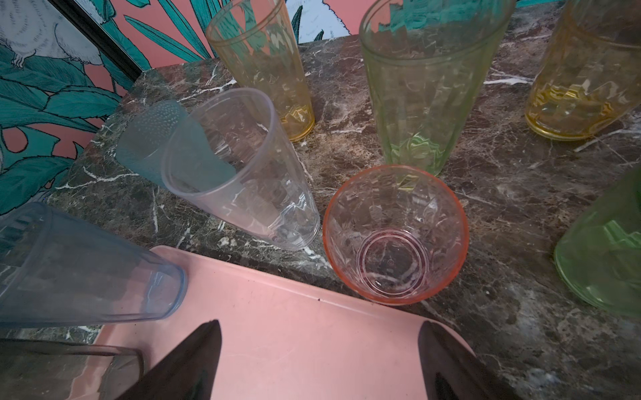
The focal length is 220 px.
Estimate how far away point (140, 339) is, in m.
0.26
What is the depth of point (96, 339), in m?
0.26
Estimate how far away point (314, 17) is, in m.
0.40
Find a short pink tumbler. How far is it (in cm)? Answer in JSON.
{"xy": [401, 265], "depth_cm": 20.8}
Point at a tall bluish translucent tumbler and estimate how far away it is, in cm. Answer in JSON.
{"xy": [241, 178], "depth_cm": 12.4}
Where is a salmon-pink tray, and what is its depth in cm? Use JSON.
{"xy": [312, 343], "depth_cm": 20.2}
